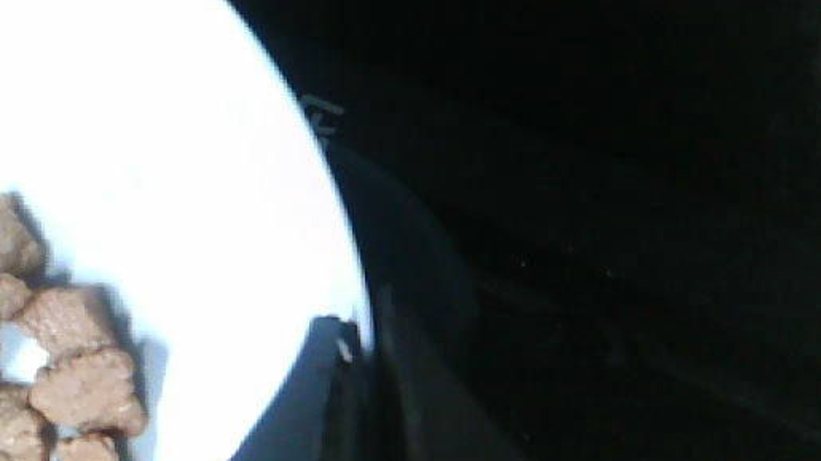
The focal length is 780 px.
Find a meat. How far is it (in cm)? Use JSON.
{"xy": [86, 393], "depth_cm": 14.6}
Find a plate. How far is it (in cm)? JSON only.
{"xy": [40, 50], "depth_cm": 14.9}
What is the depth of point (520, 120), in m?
0.203
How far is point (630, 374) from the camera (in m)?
0.186
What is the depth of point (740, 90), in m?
0.194
